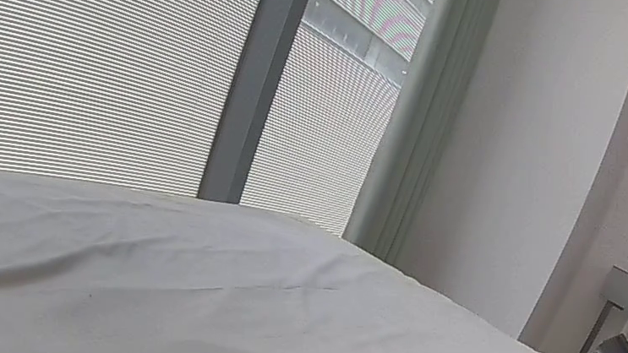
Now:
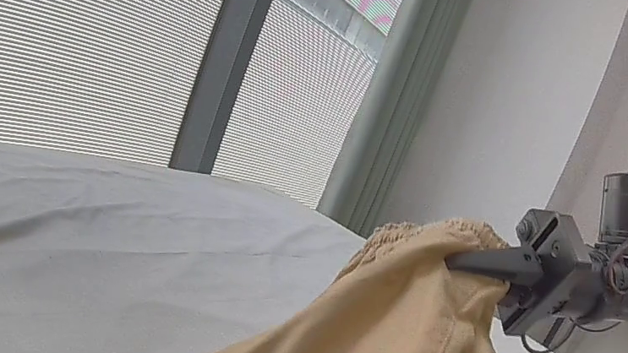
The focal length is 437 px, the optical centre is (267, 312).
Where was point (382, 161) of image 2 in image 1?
[407, 188]
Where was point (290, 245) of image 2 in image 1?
[321, 276]
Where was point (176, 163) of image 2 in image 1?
[205, 192]
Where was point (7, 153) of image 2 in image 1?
[40, 186]
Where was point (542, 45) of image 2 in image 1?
[563, 67]
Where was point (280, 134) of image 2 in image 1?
[306, 163]
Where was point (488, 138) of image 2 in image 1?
[513, 162]
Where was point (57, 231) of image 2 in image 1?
[95, 268]
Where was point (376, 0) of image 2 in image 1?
[397, 26]
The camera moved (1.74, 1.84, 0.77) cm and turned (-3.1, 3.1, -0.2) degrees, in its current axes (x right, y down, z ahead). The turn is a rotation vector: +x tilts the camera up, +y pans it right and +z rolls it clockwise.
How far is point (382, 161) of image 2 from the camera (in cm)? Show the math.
Same point in image 1: (407, 188)
Lens distortion: too large to triangulate
Depth ≈ 203.1 cm
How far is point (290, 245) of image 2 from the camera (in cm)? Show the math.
Same point in image 1: (321, 276)
Lens distortion: small
Without the rotation = (321, 276) rotated by (3.1, -3.1, 0.2) degrees = (298, 252)
Parallax in x = 298 - 290 = 8 px, too small to triangulate
Depth ≈ 100.2 cm
